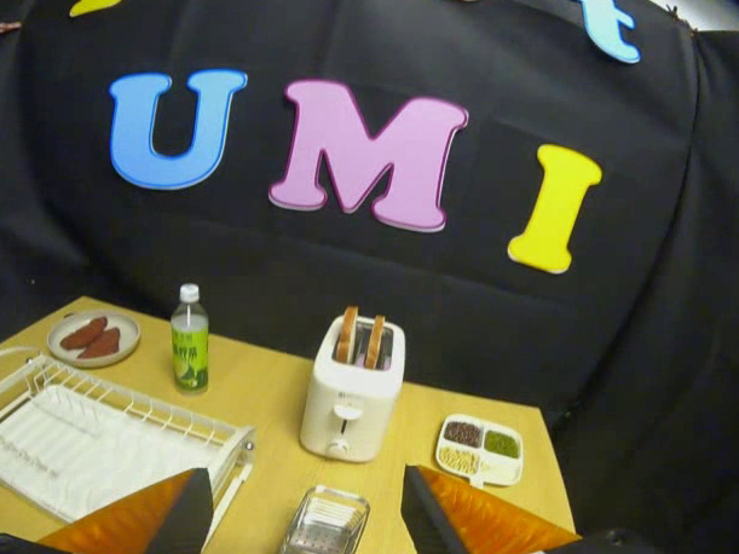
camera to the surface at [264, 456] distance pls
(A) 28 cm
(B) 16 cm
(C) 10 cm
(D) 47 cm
(D)

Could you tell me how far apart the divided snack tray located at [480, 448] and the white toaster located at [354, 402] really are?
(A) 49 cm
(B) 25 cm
(B)

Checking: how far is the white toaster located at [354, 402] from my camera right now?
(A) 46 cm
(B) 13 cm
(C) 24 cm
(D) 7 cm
(A)

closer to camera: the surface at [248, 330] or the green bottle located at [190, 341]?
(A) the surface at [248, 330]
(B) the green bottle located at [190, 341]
(B)

